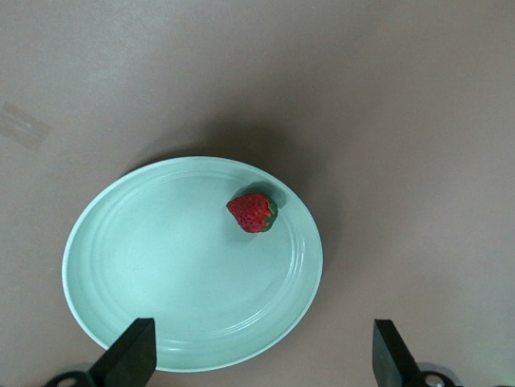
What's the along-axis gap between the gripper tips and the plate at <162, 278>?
141 mm
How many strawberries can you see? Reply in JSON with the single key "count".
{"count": 1}
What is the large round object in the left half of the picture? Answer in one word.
Plate
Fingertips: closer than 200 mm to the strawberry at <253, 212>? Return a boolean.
true
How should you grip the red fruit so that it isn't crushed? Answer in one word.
Gently
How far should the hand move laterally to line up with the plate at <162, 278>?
left 95 mm
